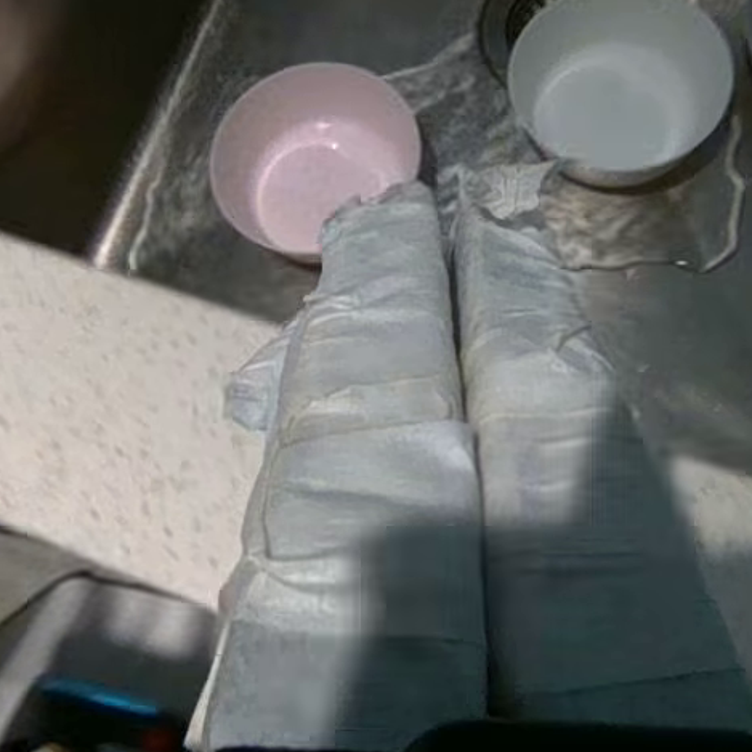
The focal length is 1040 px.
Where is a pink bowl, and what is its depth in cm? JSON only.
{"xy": [315, 156], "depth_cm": 63.6}
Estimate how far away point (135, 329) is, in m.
0.36
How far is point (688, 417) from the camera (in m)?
0.55
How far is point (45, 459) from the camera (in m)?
0.35
